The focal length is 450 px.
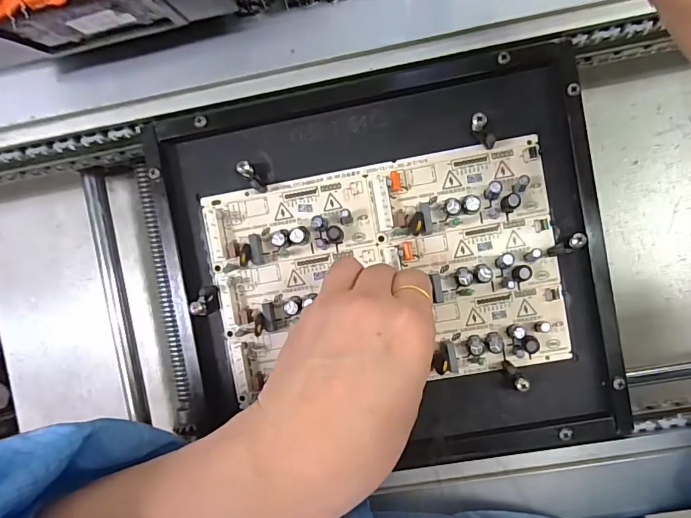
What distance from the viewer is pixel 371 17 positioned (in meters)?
0.281

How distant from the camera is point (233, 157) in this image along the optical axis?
0.969 feet

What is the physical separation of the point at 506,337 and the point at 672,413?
0.375 ft

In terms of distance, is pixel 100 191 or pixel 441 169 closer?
pixel 441 169

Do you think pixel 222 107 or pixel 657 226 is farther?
pixel 657 226

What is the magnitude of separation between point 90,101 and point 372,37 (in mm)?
180

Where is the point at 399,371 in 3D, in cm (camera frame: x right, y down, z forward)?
(2.3, 4.7, 18.1)

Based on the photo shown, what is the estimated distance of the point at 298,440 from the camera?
0.178m

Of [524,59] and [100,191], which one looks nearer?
[524,59]

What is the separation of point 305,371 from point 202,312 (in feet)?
0.420

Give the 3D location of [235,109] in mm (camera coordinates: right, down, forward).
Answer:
(-65, -89, 293)

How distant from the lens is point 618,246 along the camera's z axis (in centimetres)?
35.3

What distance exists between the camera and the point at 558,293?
0.857ft

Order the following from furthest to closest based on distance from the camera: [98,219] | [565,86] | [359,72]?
[98,219]
[359,72]
[565,86]

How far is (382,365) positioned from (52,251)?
378 mm

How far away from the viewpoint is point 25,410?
438 millimetres

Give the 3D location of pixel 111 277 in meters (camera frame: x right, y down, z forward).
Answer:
(-0.188, 0.018, 0.393)

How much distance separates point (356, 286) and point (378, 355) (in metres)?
0.040

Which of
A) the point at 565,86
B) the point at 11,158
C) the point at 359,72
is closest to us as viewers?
the point at 565,86

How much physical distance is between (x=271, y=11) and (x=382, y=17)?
6.9cm

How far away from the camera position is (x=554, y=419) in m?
0.258

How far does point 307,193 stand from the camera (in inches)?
11.48

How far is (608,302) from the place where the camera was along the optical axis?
24.8 cm
